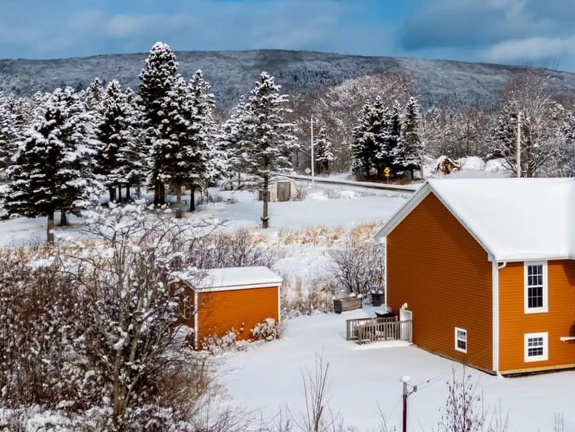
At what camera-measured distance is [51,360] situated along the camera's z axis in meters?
18.3

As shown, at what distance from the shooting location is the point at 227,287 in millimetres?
26582

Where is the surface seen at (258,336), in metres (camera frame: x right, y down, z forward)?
(-0.89, 4.00, 26.68)

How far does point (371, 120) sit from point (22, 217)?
111ft

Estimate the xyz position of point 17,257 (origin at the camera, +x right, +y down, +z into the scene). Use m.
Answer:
(-11.31, 1.70, 35.09)

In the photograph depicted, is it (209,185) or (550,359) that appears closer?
(550,359)

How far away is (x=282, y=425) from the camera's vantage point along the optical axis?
17292 millimetres

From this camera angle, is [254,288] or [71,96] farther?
[71,96]

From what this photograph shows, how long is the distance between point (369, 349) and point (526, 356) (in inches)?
212

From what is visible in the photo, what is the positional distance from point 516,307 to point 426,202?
514cm

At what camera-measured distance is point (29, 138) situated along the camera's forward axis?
159ft

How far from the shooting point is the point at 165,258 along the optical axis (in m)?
16.7

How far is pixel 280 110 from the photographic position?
5529 centimetres

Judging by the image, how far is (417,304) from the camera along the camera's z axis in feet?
84.8

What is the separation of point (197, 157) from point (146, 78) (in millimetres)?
6417

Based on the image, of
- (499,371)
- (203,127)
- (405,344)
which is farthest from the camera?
(203,127)

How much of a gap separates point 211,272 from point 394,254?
6.76m

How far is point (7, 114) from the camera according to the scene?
2836 inches

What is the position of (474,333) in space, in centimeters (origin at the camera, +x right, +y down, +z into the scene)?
(551, 347, 2254)

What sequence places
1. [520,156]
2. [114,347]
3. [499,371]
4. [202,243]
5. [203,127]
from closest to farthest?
[114,347]
[499,371]
[202,243]
[520,156]
[203,127]

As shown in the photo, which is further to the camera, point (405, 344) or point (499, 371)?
point (405, 344)

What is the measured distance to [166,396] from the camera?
18225mm

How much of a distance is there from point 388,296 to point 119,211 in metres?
13.3
